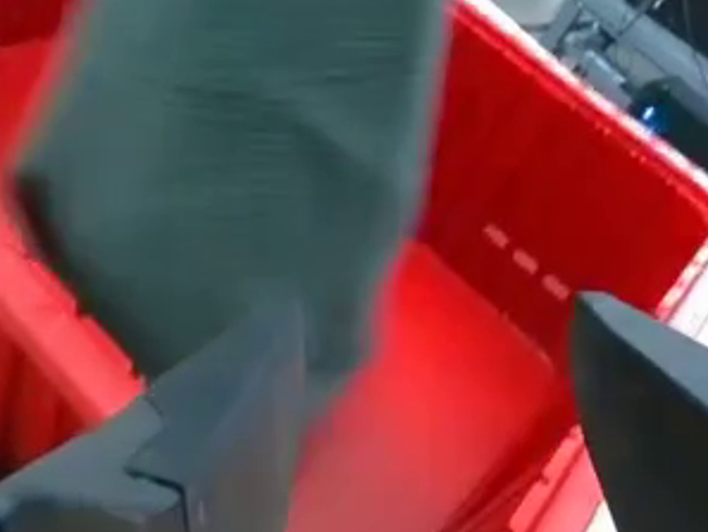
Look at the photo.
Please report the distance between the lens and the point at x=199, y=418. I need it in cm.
The depth is 7.2 centimetres.
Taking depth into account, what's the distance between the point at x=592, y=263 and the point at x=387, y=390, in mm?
Just about 188 millimetres.
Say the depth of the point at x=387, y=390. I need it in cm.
Roughly 57.7 centimetres.
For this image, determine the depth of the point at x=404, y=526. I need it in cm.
51.0 centimetres.
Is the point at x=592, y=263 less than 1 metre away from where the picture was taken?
yes
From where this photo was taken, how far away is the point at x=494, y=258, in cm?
The point at x=494, y=258 sits about 65.7 centimetres away.
